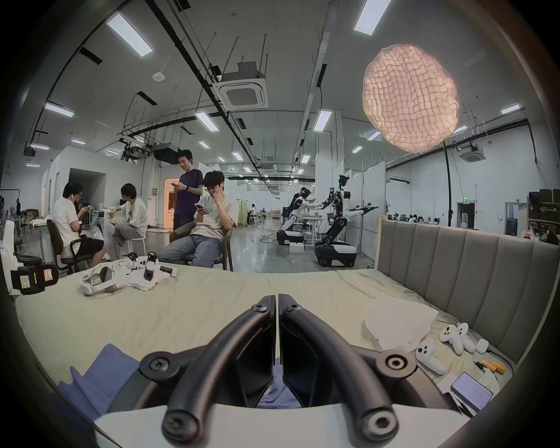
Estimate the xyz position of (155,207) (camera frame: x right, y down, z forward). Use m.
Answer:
(-5.711, -0.788, 6.147)

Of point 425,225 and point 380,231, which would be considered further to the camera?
point 380,231

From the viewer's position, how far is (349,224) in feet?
13.27

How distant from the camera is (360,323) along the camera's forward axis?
482 mm

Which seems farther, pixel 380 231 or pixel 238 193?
pixel 238 193

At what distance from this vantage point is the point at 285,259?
3010 mm

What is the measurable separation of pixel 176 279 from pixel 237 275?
1.199 feet

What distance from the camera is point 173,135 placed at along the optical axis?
5598mm

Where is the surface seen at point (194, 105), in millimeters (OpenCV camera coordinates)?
(-2905, -4004, 4156)

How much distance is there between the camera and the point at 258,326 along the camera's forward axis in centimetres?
7.3

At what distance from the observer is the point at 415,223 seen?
688 mm

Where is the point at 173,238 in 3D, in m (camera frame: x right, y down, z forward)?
(-1.041, 0.139, 1.408)

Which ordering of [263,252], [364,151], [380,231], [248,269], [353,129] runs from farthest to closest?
[364,151]
[353,129]
[263,252]
[248,269]
[380,231]

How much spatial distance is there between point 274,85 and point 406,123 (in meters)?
4.97

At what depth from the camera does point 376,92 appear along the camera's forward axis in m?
0.88

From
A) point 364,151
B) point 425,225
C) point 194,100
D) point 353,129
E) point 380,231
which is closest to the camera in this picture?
point 425,225

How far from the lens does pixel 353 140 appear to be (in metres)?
6.27

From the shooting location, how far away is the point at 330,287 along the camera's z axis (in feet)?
2.64

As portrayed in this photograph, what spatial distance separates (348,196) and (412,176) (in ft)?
22.13

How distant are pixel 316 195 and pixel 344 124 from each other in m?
3.42

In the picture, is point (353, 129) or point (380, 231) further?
point (353, 129)

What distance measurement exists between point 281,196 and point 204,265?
22.135 ft

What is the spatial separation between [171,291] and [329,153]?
6448mm
